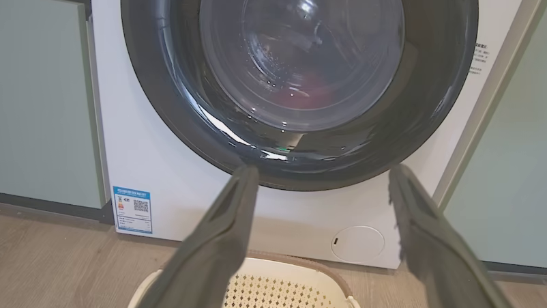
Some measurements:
> How far does the spot at (x=297, y=159) lie from the point of view of this shot (cm)? Leave out the unit.
55.6
> Tell me the distance from the viewpoint to the spot at (x=103, y=25). Use cm. Leave out the unit.
51.9
> Range to the spot at (x=494, y=70) (cm)? Leave out the unit.
46.8
> How much distance lies between the spot at (x=386, y=46) and the spot at (x=216, y=147), point to point (cm)? Leave out the unit.
31.4
> At what distance from the camera does the spot at (x=216, y=147) appear (cm)? Leave out the unit.
57.2
